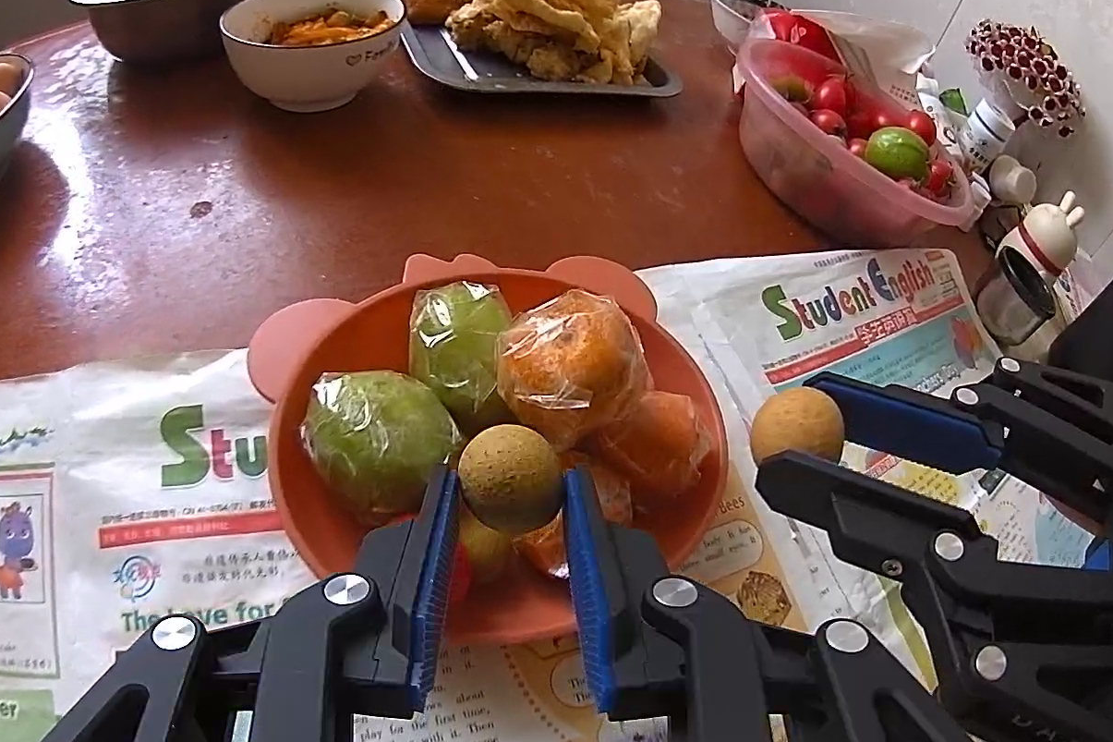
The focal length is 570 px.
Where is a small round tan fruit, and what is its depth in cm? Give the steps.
Location: (510, 469)
Edges: (500, 425), (522, 534)
Apparent span = sqrt((522 - 500)**2 + (534 - 425)**2) = 111 px
Actual span ~ 2.4 cm
Distance from the camera = focal length * actual span / apparent span = 570 * 2.4 / 111 = 12.3 cm
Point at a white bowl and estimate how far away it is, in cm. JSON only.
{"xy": [295, 78], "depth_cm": 27.0}
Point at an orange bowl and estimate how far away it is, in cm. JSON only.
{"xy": [305, 340], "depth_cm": 18.5}
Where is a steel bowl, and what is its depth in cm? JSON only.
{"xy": [156, 3], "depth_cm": 26.0}
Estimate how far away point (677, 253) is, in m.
0.289
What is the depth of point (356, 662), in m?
0.067
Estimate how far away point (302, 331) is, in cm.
18.7
